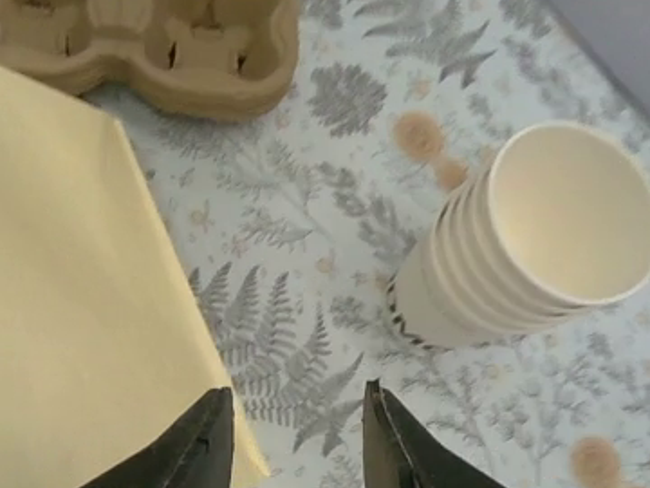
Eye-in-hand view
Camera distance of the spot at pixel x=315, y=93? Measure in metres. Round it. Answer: Roughly 0.52 metres.
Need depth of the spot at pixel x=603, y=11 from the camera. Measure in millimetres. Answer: Roughly 601 millimetres.
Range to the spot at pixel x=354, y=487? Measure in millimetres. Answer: Roughly 427 millimetres.
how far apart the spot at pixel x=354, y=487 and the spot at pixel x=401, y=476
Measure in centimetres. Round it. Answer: Roughly 35 centimetres.
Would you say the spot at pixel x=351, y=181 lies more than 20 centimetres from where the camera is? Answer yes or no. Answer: Yes.
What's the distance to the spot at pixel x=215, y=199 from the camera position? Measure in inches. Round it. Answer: Roughly 18 inches.
